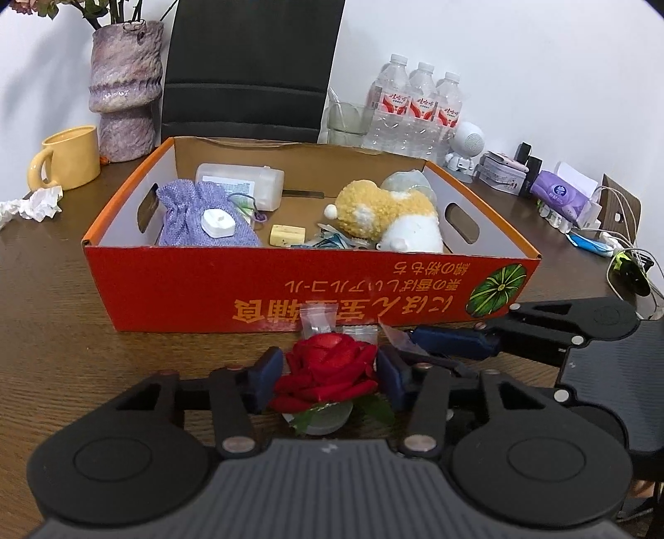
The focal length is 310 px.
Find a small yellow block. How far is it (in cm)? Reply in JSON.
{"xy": [282, 236], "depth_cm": 27.8}
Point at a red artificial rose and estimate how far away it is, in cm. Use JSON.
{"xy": [330, 365], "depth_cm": 13.3}
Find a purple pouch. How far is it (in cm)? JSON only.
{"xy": [552, 190], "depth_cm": 54.0}
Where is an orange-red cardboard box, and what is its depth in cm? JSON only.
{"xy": [150, 287], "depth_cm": 15.5}
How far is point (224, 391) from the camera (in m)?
0.082
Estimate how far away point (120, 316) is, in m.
0.165
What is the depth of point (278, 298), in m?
0.181
